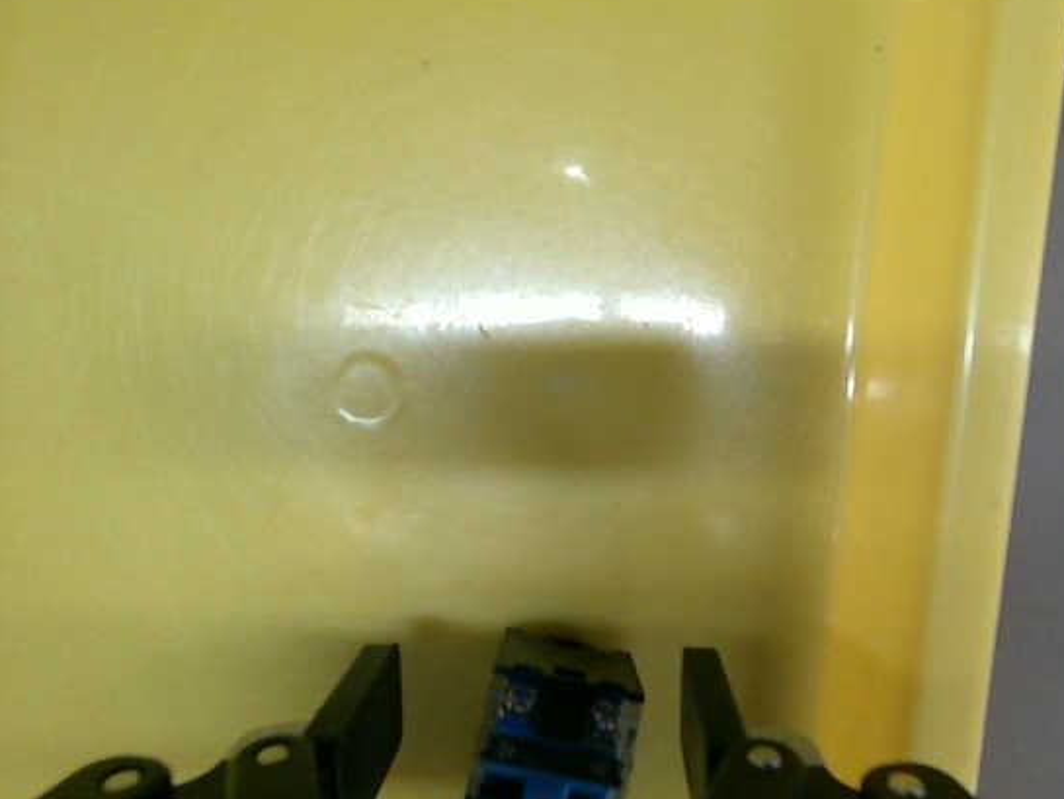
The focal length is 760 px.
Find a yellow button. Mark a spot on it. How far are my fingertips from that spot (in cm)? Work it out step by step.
Where the fingertips would meet: pixel (544, 686), depth ≈ 16.4 cm
Yellow button: pixel (549, 751), depth ≈ 14.1 cm
Forward = object depth − fingertip depth = 14.1 − 16.4 = -2.3 cm
Right of the fingertips ≈ 0.2 cm
Down from the fingertips ≈ 0.4 cm
Total distance = √(forward² + right² + down²) = √((-2.3)² + 0.2² + 0.4²) = 2.3 cm
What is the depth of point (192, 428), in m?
0.168
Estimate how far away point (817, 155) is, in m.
0.166
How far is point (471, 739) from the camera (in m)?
0.175
